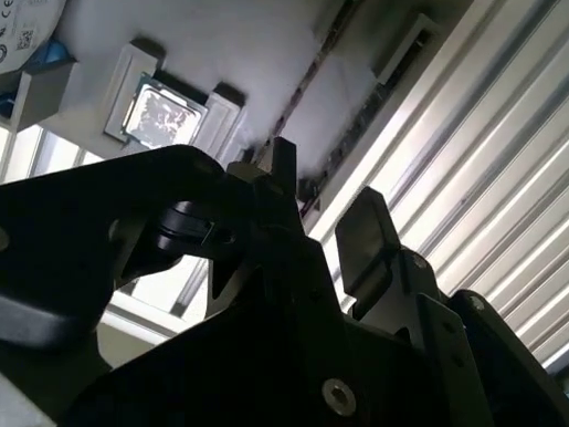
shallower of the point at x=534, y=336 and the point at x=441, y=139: point at x=441, y=139
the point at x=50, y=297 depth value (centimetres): 6.5
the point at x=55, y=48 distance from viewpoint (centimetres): 22.6
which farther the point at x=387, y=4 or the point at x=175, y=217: point at x=387, y=4
